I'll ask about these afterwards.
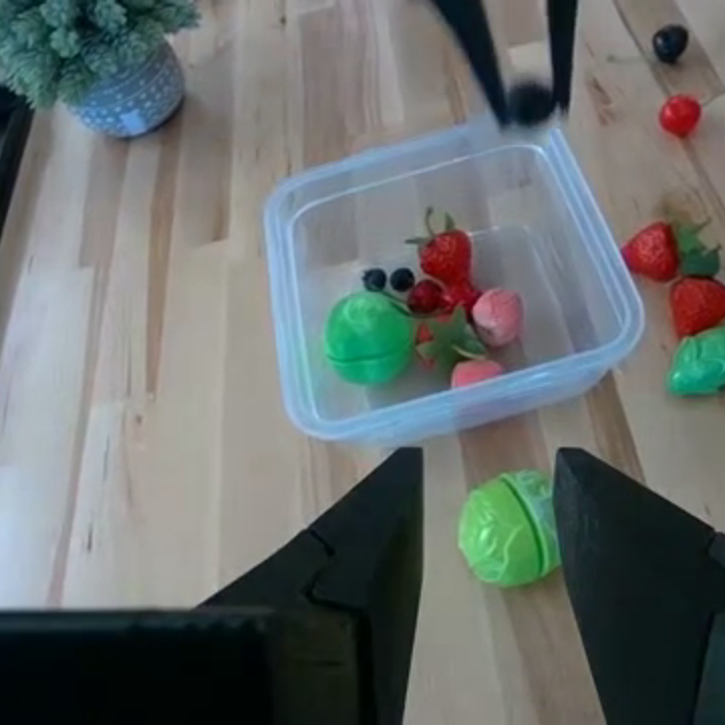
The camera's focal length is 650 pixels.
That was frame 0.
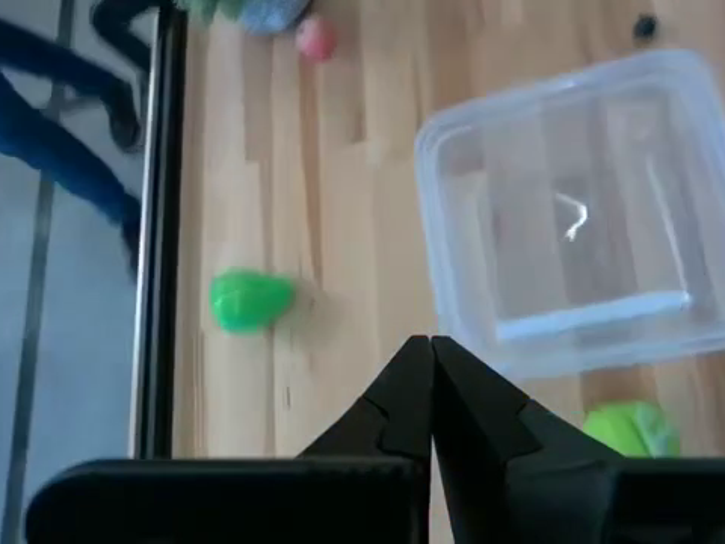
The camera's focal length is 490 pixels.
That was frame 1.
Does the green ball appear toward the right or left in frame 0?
right
